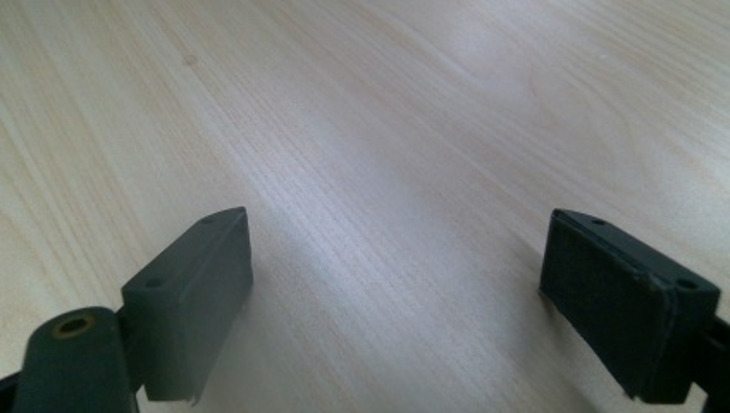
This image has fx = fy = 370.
whether the point at (326, 341) is farther from the viewer than the point at (689, 64)
no

whether the point at (584, 289) is farther from the viewer than the point at (274, 205)
no

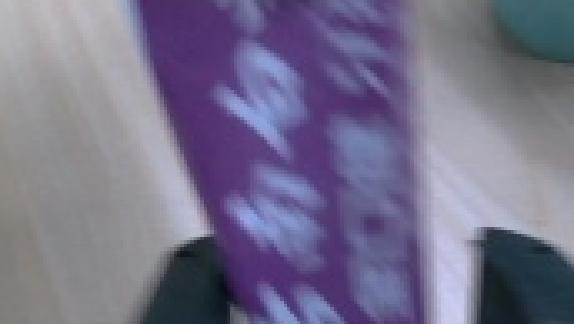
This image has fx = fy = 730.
whether the point at (261, 312) is farther from the viewer than the point at (55, 302)
no

whether the point at (338, 58) is farther from the viewer than the point at (28, 312)
no

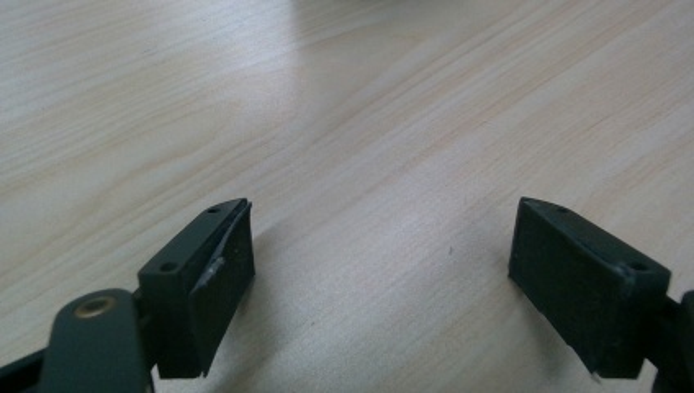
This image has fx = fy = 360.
whether the point at (265, 297) is farther from the viewer than the point at (486, 81)
no

whether the point at (25, 90) is farther from the viewer than the point at (578, 307)
yes

